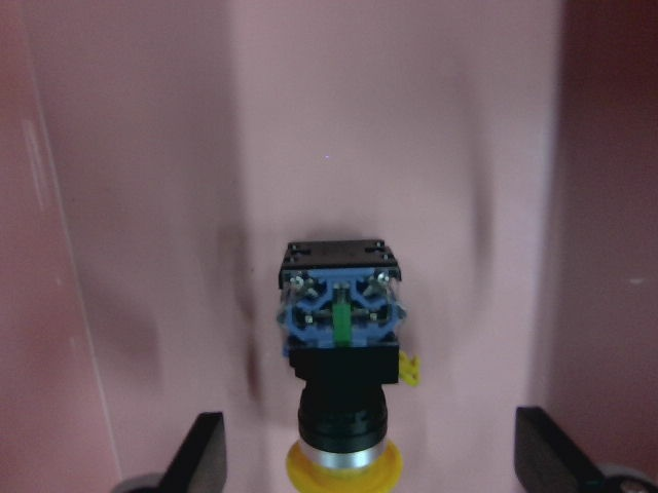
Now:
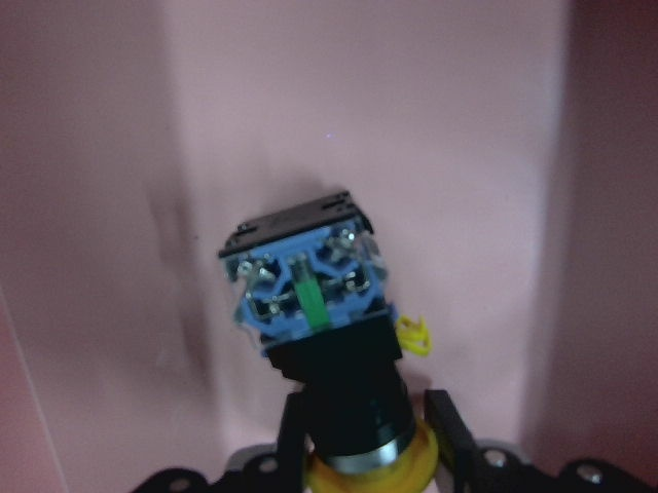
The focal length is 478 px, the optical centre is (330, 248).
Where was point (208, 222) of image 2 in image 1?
[263, 251]
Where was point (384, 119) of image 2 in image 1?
[409, 173]
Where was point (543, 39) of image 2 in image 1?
[538, 113]
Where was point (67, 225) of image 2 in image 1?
[148, 251]
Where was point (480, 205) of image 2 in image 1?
[486, 243]
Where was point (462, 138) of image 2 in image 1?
[472, 189]
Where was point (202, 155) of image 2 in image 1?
[262, 198]
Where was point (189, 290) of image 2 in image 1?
[244, 307]
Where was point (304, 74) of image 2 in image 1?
[348, 136]
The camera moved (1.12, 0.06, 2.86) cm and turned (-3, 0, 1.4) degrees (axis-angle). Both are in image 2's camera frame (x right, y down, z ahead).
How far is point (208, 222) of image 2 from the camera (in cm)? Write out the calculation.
Same point in image 1: (263, 251)
Lens distortion: small
Corrected for the turn = (263, 251) rotated by (3, 0, -1.4) degrees = (263, 228)
Parallax in x = 263 - 208 = 55 px
Pixels from centre = 263 - 330 = -67 px
Depth = (focal length * move right - pixels from centre * move ahead) / parallax = (478 * 1.12 - (-67) * 2.86) / 55 = (535.36 - (-191.62)) / 55 = 726.98 / 55 = 13.2 cm
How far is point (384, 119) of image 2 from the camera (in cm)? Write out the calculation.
Same point in image 1: (409, 173)
Lens distortion: small
Corrected for the turn = (409, 173) rotated by (3, 0, -1.4) degrees = (408, 145)
Parallax in y = 145 - 119 = 26 px
Pixels from centre = 145 - 248 = -103 px
Depth = (focal length * move down - pixels from centre * move ahead) / parallax = (478 * 0.06 - (-103) * 2.86) / 26 = (28.68 - (-294.58)) / 26 = 323.26 / 26 = 12.4 cm
